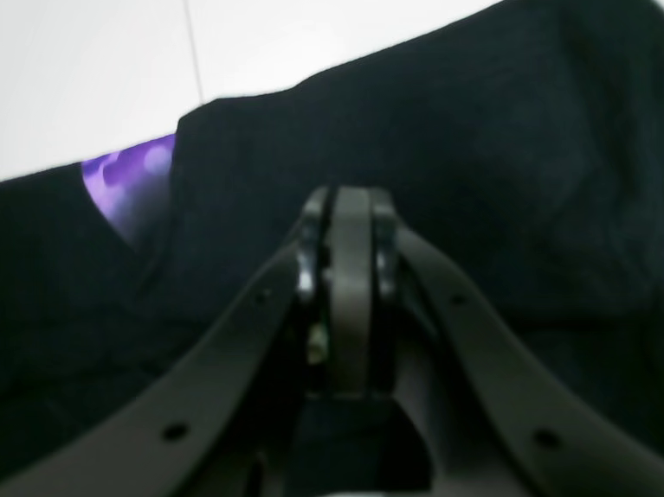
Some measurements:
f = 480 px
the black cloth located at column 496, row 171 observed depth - 19 cm
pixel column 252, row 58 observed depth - 24 cm
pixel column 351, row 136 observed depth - 20 cm
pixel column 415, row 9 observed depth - 22 cm
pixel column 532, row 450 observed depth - 5 cm
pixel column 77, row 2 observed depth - 27 cm
